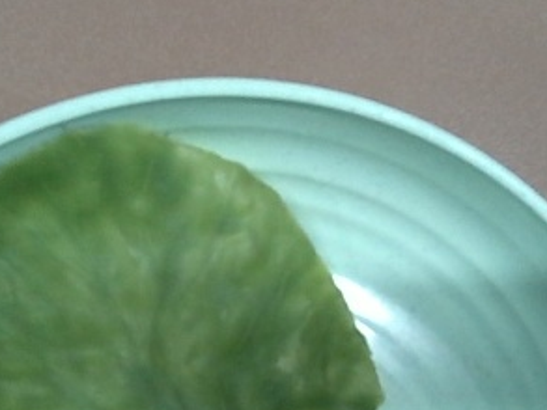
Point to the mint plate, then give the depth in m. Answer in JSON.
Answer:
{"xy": [508, 341], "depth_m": 0.161}

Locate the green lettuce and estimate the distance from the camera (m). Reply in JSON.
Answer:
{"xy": [118, 379], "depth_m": 0.138}

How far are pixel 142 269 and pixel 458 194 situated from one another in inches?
2.64

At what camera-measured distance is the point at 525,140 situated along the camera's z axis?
17.6 centimetres

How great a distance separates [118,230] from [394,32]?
79mm

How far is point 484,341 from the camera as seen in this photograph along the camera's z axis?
0.162 m

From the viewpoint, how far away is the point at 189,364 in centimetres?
13.9

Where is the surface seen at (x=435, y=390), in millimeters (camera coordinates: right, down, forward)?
(37, 42, 161)

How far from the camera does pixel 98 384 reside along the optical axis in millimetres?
137

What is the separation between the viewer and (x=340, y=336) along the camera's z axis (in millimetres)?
147

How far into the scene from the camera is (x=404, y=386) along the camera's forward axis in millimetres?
159

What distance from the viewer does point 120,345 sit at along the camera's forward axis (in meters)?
0.138

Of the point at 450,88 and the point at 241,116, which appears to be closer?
the point at 241,116

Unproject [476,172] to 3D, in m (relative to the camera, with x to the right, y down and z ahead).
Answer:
(0.042, -0.006, 0.149)

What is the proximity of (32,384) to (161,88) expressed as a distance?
2.37 inches

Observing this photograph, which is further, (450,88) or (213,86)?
(450,88)

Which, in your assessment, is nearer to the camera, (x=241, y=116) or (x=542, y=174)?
(x=241, y=116)

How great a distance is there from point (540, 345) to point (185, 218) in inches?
3.36

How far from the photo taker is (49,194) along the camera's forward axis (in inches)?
5.32
